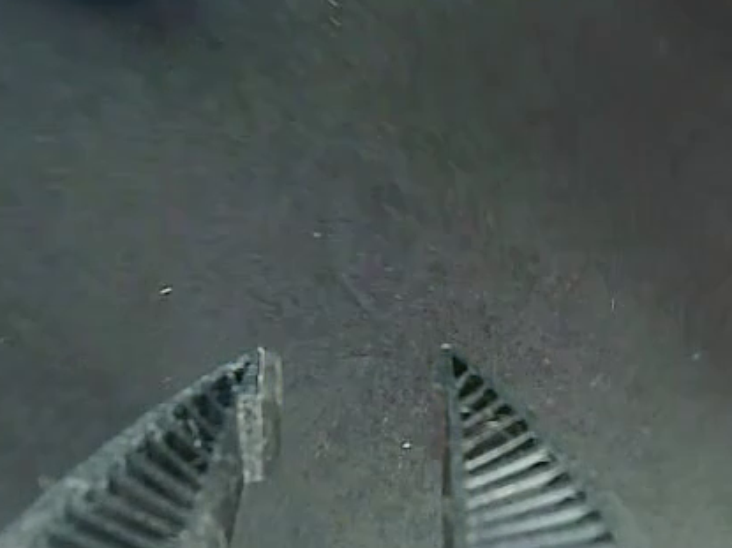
- the spot at (547, 330) depth: 22.4cm
- the spot at (695, 60) distance from viewpoint: 22.1cm
- nearer item, the spot at (623, 328) vs the spot at (119, 53): the spot at (119, 53)
- estimated depth of the spot at (679, 351): 23.2cm
- range the spot at (119, 53) to the spot at (676, 480): 19.2cm
- distance camera to the spot at (676, 480): 23.7cm
- the spot at (457, 295) range from camera: 21.8cm
